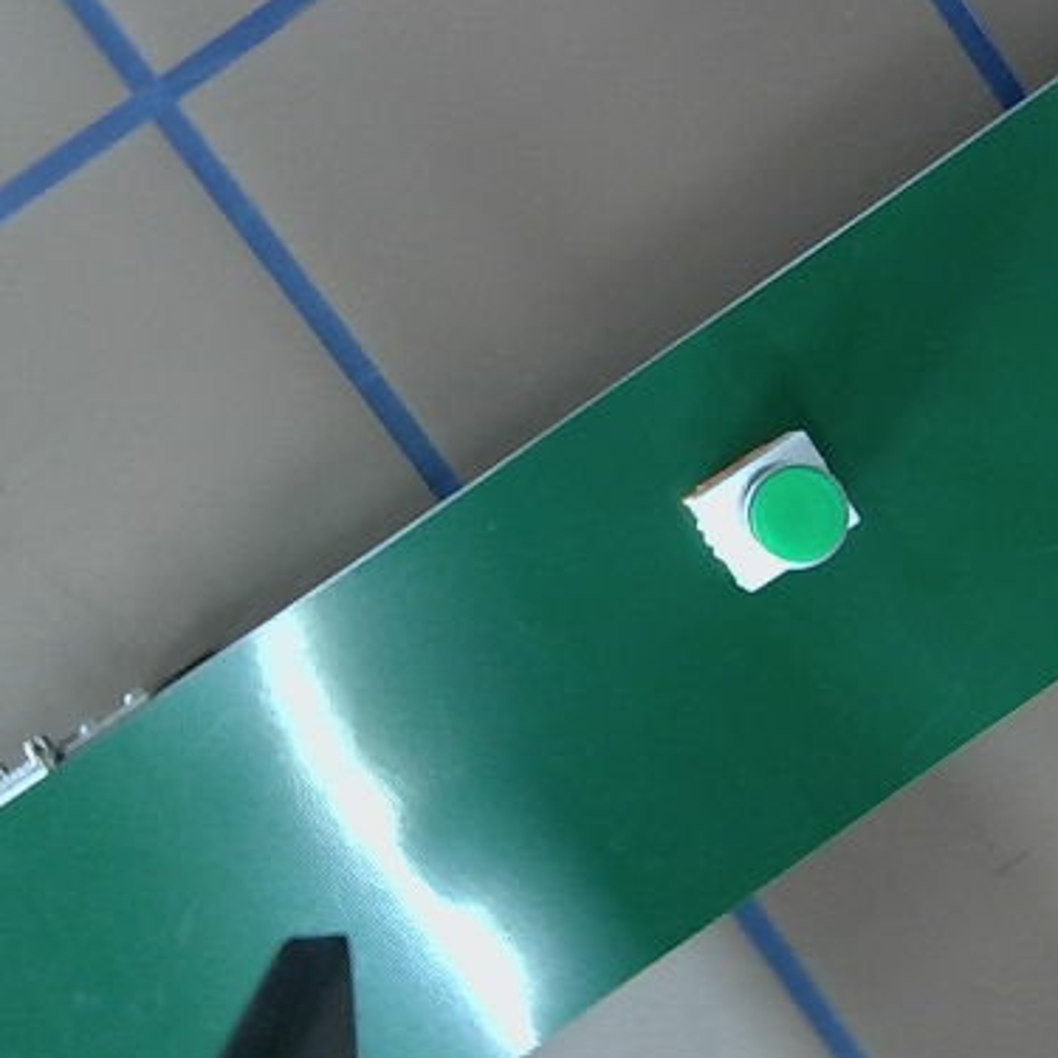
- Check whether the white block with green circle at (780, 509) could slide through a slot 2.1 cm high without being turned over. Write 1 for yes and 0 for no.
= 0
